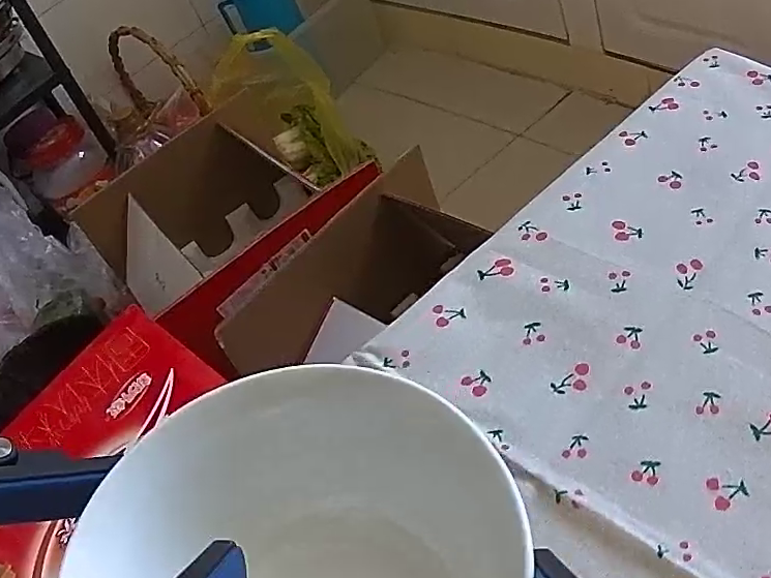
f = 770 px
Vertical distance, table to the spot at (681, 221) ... 0.0cm.
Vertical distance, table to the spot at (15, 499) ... 13.7cm.
